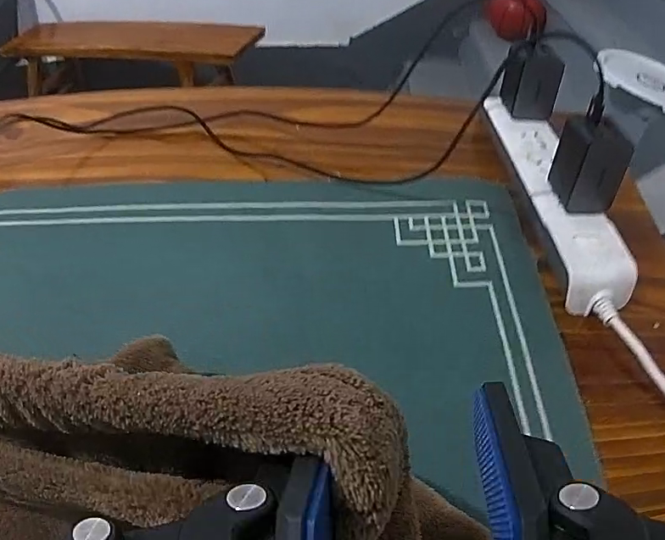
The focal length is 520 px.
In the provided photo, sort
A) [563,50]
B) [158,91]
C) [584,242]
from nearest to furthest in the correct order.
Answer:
[584,242]
[158,91]
[563,50]

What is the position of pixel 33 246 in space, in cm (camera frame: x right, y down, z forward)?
(-24.6, -1.8, 37.7)

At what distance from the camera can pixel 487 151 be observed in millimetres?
468

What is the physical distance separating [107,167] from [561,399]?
1.395 feet

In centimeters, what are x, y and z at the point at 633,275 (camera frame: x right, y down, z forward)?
(21.0, 0.4, 32.4)

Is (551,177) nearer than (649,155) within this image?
Yes

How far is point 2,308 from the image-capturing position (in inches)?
13.22

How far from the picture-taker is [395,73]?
185.5cm

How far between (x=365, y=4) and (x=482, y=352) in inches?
65.45

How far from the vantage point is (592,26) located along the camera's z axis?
1.27 m

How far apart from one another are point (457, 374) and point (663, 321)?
17.1 centimetres

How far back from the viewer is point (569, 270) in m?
0.33

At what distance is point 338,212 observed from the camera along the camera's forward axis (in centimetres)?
40.0

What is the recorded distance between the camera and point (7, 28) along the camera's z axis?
1508 mm

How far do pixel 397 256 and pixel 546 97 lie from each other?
0.720ft

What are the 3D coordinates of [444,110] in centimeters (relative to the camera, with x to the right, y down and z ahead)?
(11.4, -16.7, 51.8)

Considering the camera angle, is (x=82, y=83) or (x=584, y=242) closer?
(x=584, y=242)

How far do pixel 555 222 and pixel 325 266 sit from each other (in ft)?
0.56

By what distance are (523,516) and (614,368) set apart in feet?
0.92

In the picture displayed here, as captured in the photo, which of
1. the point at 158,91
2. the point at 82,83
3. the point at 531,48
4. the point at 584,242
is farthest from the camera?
the point at 82,83

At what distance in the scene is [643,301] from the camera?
1.123ft

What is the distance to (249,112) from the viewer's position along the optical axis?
492 millimetres

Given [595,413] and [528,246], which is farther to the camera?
[528,246]
